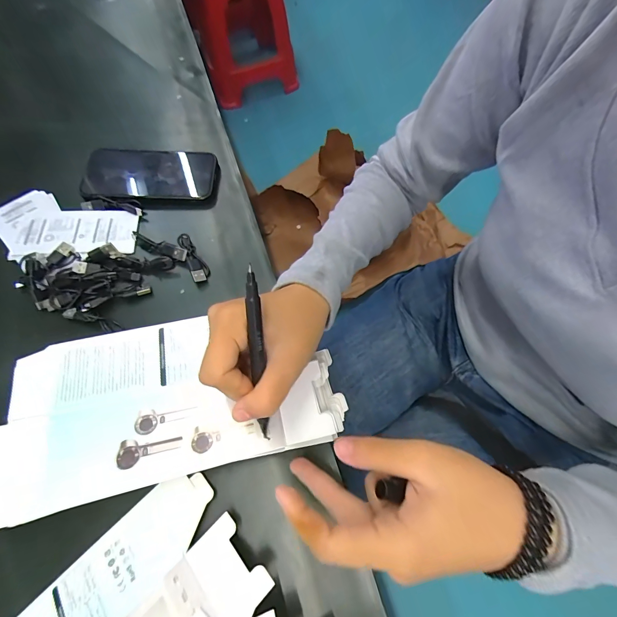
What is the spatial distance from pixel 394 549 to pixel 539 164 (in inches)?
9.40

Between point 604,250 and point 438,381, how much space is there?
0.273 m

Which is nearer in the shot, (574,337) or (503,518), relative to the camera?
(503,518)

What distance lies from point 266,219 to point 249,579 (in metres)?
1.140

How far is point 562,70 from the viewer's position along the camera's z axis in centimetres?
17.5

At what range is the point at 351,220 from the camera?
30.8 centimetres

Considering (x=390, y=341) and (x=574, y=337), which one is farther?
(x=390, y=341)

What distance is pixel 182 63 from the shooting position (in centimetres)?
51.5

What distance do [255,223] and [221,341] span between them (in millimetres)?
224

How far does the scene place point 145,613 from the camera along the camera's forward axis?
0.221m

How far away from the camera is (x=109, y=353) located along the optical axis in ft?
0.891

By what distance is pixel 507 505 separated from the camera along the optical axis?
0.584 ft

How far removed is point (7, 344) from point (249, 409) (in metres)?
0.277

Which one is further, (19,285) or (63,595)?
(19,285)

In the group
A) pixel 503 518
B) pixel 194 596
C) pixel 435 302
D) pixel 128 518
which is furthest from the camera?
pixel 435 302

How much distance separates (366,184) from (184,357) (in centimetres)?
23.7

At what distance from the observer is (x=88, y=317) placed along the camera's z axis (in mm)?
322

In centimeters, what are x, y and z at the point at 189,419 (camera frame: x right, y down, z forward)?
(-8.6, 8.1, 24.8)

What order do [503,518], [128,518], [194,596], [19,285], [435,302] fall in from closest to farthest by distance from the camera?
[503,518], [194,596], [128,518], [19,285], [435,302]

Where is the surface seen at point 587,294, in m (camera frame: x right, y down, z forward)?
(0.176, -0.009, 0.216)

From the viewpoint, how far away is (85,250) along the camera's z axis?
1.178ft

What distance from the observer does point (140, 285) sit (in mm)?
346

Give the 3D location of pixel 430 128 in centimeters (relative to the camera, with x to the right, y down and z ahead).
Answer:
(10.1, -14.8, 28.1)
